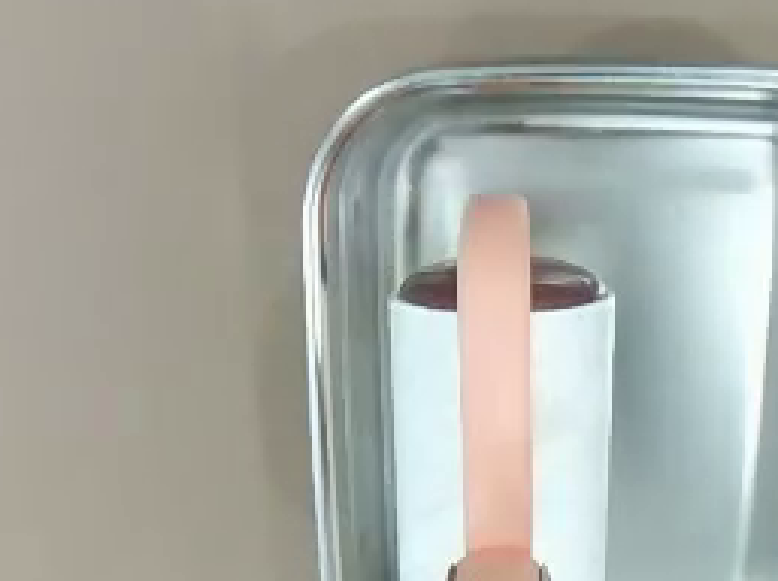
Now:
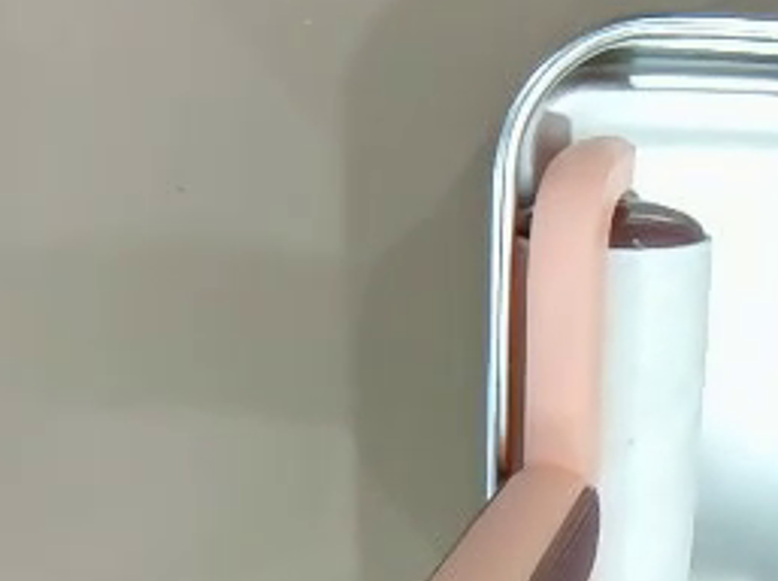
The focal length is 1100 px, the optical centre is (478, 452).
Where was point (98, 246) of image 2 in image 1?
[45, 277]
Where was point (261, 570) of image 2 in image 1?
[190, 570]
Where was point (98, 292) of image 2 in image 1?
[46, 316]
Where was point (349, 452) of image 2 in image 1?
[262, 467]
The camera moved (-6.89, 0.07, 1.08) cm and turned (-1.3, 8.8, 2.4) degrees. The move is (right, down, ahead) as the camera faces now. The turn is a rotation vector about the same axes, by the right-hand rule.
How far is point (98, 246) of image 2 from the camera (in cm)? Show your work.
Match in image 1: (45, 277)
Lens distortion: too large to triangulate
Depth by eye: about 24.0 cm
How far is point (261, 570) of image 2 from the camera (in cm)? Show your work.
Match in image 1: (190, 570)
Lens distortion: small
Corrected for the turn = (190, 570) rotated by (1.3, -8.8, -2.4) degrees = (6, 567)
Parallax in x = 6 - 261 = -255 px
Pixels from centre = 6 - 478 = -472 px
Depth = (focal length * move right - pixels from centre * move ahead) / parallax = (1100 * (-6.89) - (-472) * 1.08) / (-255) = (-7579 - (-509.76)) / (-255) = -7069.24 / (-255) = 27.7 cm
